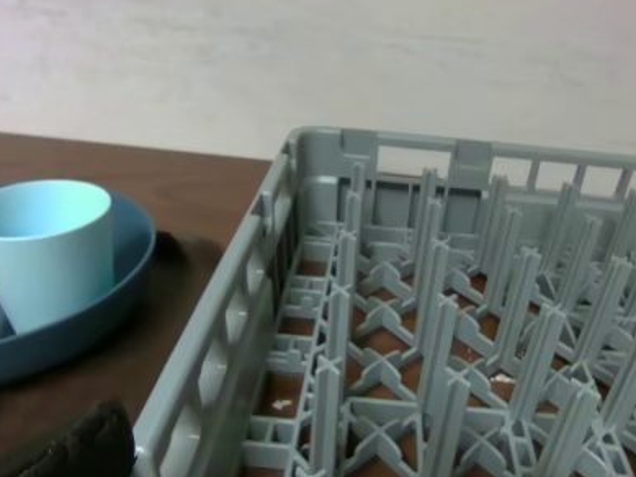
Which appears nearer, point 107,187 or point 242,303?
point 242,303

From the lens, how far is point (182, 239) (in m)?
0.469

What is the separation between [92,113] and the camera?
2.074 feet

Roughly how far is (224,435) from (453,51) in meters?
0.437

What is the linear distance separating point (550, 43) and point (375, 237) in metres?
0.271

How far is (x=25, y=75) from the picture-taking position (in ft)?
2.046

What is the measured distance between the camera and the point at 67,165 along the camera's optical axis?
591mm

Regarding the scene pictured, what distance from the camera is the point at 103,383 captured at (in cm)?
32.7

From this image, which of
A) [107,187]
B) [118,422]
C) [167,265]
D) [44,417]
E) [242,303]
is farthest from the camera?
[107,187]

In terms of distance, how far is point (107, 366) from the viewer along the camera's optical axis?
1.106 feet

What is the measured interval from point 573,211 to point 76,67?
533 millimetres

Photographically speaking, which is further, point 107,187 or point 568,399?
point 107,187

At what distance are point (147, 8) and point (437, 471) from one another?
524 mm

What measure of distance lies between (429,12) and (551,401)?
0.387 metres

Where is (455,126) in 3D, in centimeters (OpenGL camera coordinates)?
(15.0, 12.2, -56.5)

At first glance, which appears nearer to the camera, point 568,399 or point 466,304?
point 568,399

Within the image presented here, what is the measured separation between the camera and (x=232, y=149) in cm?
62.5

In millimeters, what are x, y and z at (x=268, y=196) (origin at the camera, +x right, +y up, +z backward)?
(-28, 25, -327)

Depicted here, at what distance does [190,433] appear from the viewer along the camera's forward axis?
0.700ft

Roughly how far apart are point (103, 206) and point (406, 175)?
233mm

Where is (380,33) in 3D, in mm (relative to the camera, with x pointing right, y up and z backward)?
(64, 207, -533)

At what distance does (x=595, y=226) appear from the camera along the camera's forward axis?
0.374m

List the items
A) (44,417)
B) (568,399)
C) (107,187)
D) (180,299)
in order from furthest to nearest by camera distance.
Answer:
(107,187) → (180,299) → (44,417) → (568,399)
